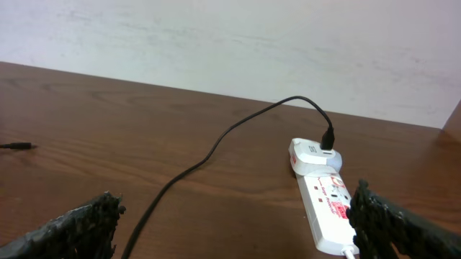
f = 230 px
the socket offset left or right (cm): 12.1 to the right
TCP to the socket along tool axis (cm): 15.1
